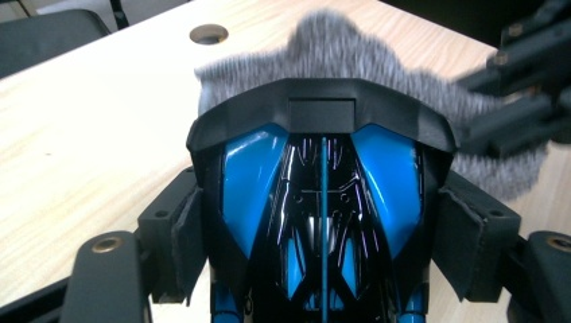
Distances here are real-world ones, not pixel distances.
Prompt: Work out how far the point at [156, 183] is from the point at [61, 245]. Tell me briefly.
Response: Around 7.7cm.

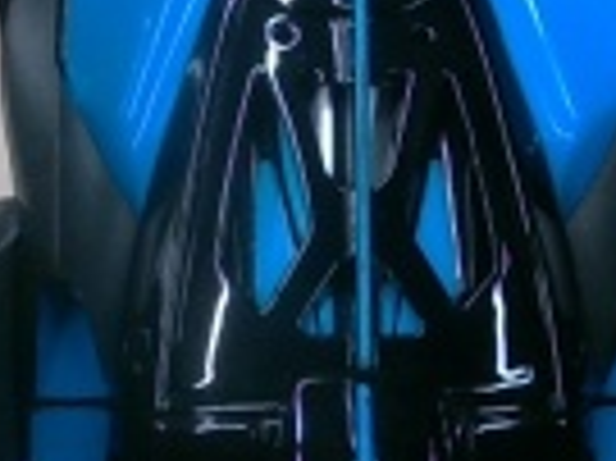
Prompt: Work out how far the point at [70, 70] is from the point at [107, 303]. Tell me briefly.
Response: Around 2.0cm.

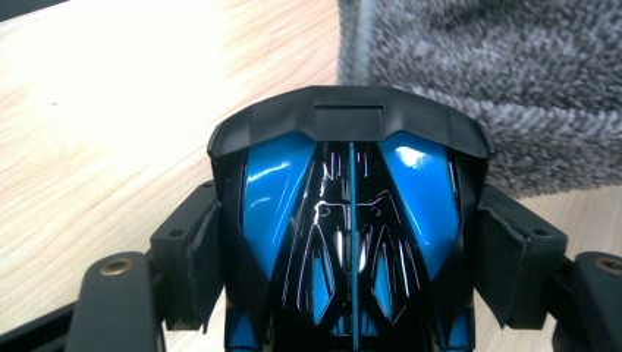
Prompt: Work out how far the point at [31, 137] is from the point at [74, 119]. Tell me briefly.
Response: Around 2.7cm.

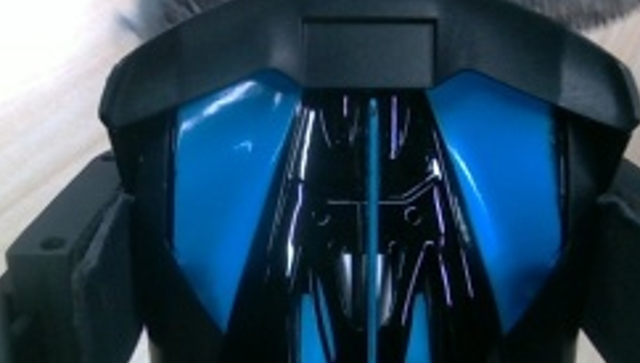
Prompt: Work out how far the point at [54, 250] is from the point at [628, 25]. Tell me briefly.
Response: Around 34.6cm.

